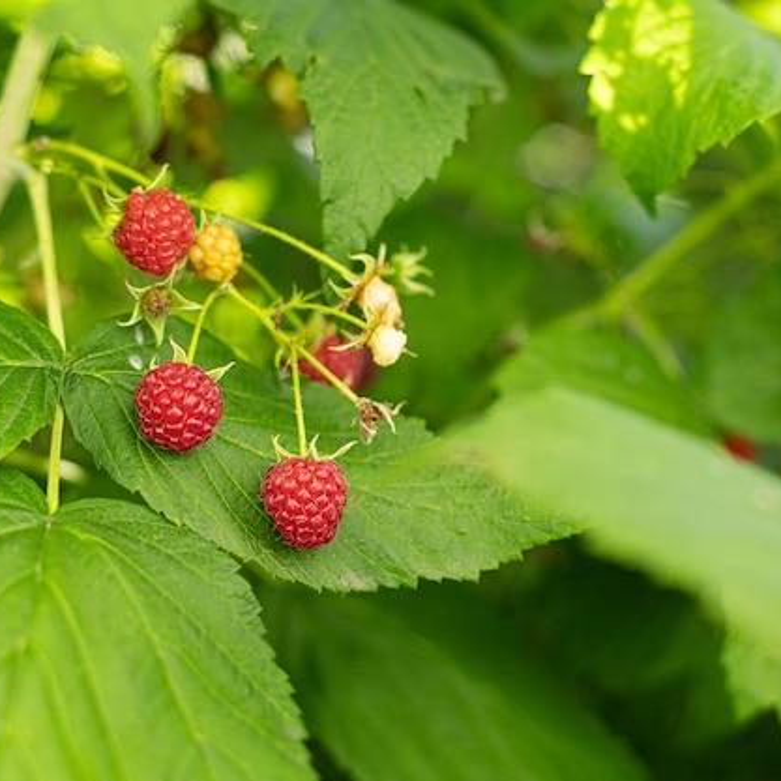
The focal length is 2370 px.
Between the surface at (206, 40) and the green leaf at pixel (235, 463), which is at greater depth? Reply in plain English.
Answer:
The surface at (206, 40) is the farther one.
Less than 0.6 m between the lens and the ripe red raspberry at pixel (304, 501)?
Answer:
Yes.
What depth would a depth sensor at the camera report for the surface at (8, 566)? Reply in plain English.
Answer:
0.416 m or so.
